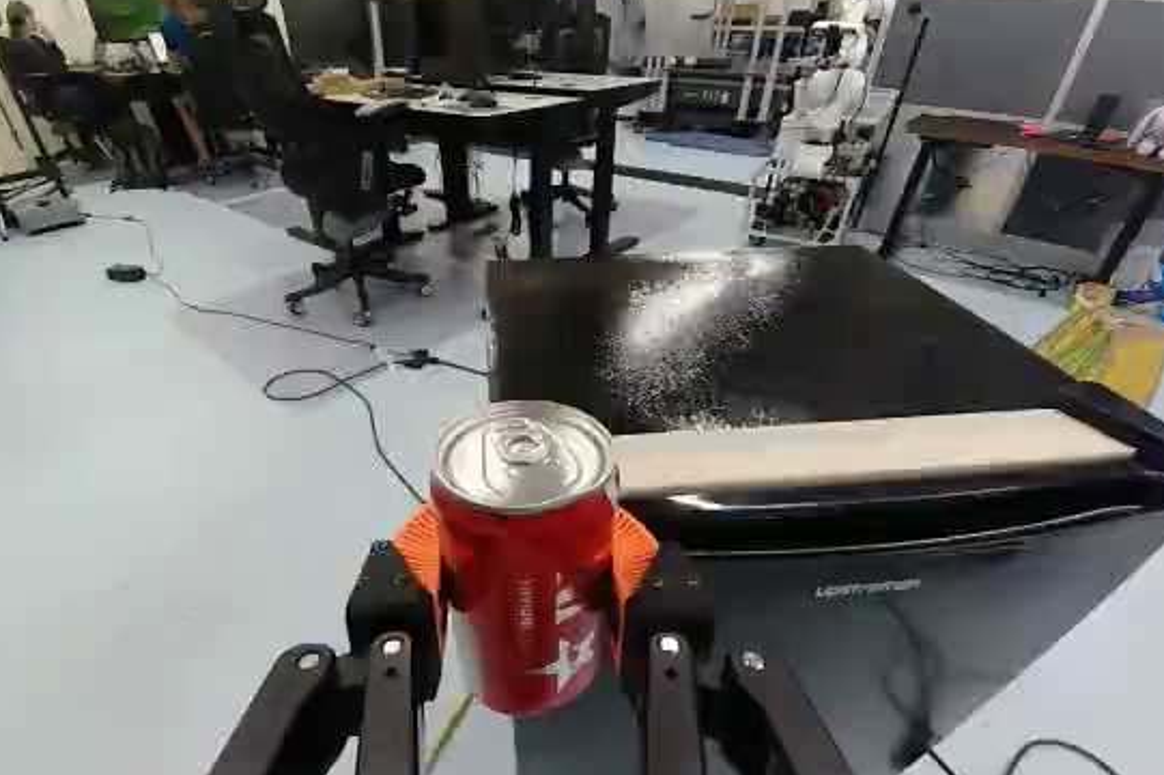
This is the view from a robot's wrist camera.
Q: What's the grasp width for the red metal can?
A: Around 54 millimeters.
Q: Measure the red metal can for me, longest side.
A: Around 116 millimeters.
